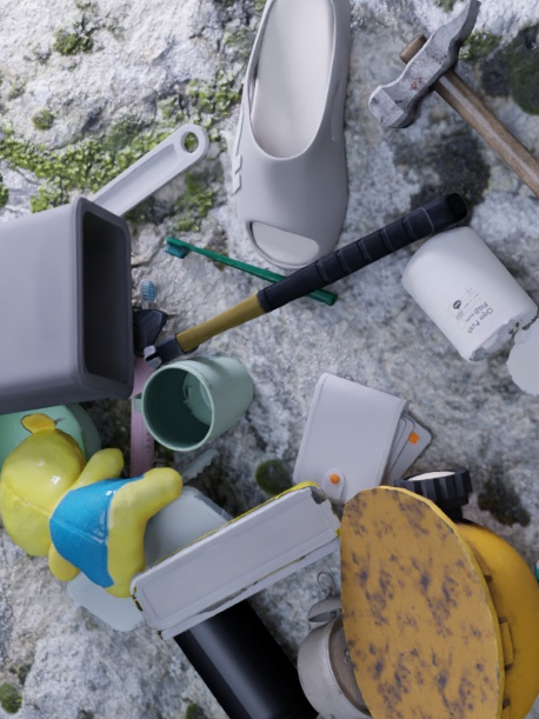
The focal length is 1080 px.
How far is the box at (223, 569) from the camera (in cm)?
103.5
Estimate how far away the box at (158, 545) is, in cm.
114.2
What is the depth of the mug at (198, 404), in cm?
107.2
